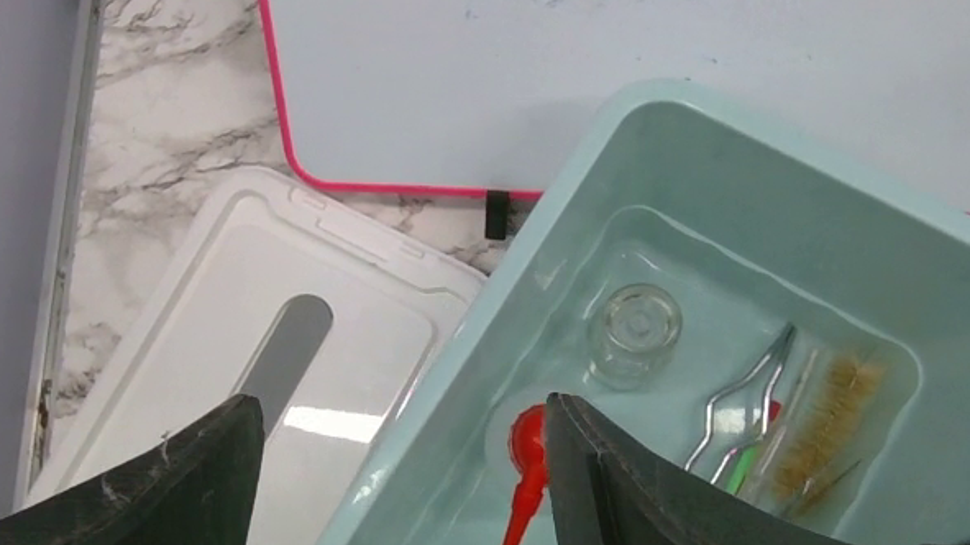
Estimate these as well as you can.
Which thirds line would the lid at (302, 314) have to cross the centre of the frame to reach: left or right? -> Right
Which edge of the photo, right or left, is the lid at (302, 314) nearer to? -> Left
